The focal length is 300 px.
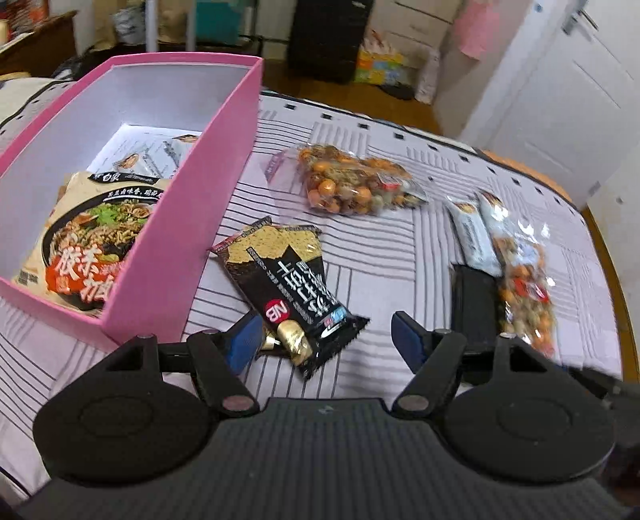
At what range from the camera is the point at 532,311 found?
24.2 cm

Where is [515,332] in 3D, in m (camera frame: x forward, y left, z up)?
(0.228, -0.176, -0.077)

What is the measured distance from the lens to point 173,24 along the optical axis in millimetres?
946

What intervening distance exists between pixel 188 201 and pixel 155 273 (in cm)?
5.2

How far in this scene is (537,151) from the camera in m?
1.103

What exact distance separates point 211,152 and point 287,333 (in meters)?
0.134

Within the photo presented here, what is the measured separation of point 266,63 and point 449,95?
97.4 centimetres

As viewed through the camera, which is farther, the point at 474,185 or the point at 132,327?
the point at 474,185

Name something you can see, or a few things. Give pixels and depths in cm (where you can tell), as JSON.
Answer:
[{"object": "white door", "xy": [560, 92]}, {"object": "plain black packet", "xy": [473, 308], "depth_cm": 24.4}, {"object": "pink box", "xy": [168, 256], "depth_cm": 15.5}, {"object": "noodle packet", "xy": [86, 239], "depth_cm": 17.3}, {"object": "nut bag", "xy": [355, 184], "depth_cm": 28.0}, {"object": "black-and-gold snack pack", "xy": [288, 280], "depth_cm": 21.1}]

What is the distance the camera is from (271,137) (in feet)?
1.138

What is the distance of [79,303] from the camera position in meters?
0.154

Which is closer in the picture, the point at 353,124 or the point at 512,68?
the point at 353,124

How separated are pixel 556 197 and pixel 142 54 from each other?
0.684m

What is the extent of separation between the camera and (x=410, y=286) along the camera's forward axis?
10.22 inches

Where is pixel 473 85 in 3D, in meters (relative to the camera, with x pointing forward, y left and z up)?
(1.057, -0.658, 0.720)

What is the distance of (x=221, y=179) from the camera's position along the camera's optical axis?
0.231 metres

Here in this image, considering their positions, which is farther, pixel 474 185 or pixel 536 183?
pixel 536 183

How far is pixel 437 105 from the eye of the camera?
4.641 feet
